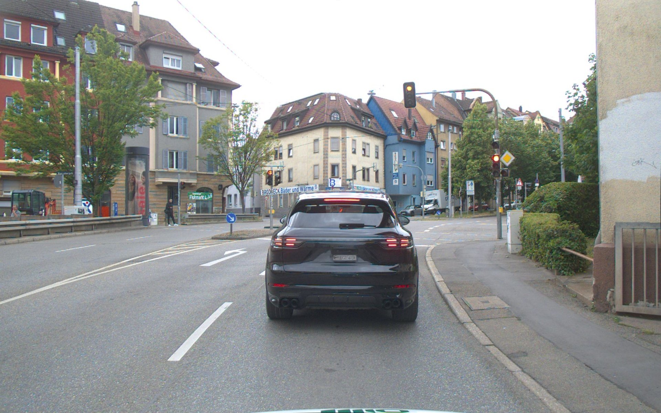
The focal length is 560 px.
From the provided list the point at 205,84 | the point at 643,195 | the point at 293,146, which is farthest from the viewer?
the point at 293,146

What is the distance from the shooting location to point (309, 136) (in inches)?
2863

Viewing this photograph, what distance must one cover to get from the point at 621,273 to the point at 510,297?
157 cm

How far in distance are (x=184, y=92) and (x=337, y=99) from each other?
2393 cm

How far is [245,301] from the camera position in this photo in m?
8.55

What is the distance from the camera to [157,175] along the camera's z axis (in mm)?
53747

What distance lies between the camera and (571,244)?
960 centimetres

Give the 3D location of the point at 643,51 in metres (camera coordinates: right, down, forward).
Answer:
(4.02, -1.89, 7.26)

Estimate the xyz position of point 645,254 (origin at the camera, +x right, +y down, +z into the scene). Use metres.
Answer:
(3.94, 0.63, 7.08)

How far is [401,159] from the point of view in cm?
7946

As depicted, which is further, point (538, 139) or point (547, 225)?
point (538, 139)

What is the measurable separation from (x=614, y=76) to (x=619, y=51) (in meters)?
0.31

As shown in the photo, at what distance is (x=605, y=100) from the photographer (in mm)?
7473

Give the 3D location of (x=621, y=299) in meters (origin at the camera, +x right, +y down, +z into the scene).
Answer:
(3.68, 1.19, 7.15)

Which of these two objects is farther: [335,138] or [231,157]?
[335,138]

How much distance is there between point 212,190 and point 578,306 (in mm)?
52795

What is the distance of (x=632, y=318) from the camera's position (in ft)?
23.0

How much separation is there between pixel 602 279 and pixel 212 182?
53.2m

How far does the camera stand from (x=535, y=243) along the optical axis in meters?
12.1

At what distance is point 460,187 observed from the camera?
65.8m

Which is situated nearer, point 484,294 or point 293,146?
point 484,294

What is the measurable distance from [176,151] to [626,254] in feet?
169

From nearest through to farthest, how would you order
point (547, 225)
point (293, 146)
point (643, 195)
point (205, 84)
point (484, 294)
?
point (643, 195) → point (484, 294) → point (547, 225) → point (205, 84) → point (293, 146)
